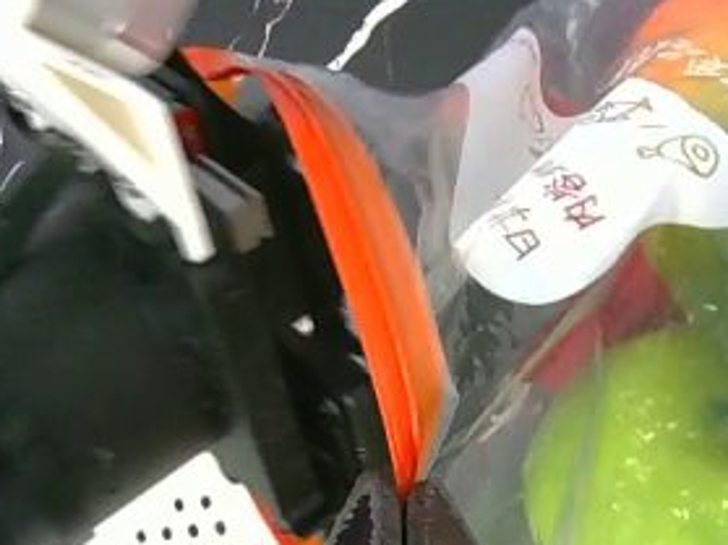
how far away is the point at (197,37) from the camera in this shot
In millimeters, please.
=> 437
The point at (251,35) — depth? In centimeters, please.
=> 42.6
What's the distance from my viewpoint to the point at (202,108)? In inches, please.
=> 6.9
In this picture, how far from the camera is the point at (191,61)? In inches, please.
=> 7.1
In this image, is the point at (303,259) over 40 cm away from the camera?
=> No
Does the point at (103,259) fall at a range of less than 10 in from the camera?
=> Yes
